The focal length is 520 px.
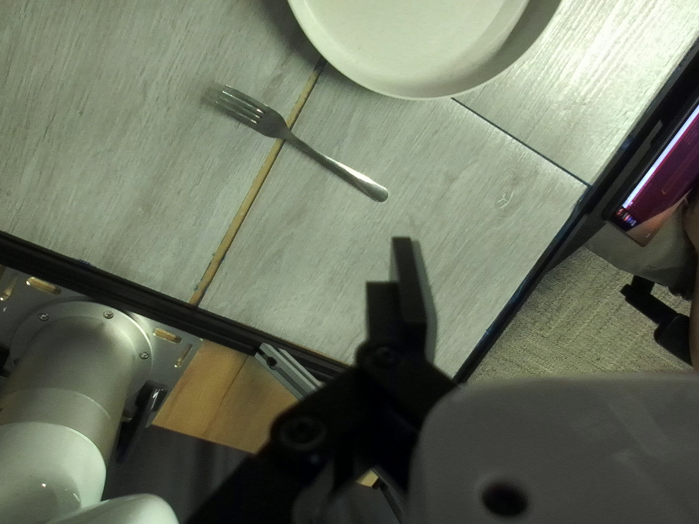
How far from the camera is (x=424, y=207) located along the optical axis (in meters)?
0.525

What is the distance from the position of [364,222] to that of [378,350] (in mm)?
417

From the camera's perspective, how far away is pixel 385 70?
459 millimetres

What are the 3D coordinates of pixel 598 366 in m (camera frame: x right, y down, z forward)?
(0.802, 0.337, 1.676)

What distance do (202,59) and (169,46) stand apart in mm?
27

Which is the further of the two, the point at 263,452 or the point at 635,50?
the point at 635,50

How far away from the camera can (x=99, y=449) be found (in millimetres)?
377

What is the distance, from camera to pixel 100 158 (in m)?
0.451

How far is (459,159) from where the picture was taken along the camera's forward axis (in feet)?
1.674

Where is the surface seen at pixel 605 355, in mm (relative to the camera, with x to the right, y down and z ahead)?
(816, 298, 1662)

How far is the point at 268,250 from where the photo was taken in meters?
0.513

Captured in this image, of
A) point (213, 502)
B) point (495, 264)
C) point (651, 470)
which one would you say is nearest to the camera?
point (651, 470)

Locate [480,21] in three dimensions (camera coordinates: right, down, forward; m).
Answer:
(0.115, -0.212, 0.458)

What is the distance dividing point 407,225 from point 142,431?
0.342 m

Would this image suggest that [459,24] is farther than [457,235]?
No

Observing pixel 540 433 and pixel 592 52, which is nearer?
pixel 540 433

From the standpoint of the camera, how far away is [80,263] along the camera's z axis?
48.5 centimetres

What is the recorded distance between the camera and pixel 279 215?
500 millimetres

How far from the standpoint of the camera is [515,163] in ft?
1.713

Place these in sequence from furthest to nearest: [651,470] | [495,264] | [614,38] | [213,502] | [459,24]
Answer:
[495,264] → [614,38] → [459,24] → [213,502] → [651,470]

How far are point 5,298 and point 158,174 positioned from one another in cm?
18.2

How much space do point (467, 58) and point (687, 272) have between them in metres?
0.732

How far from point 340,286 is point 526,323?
1.165 metres
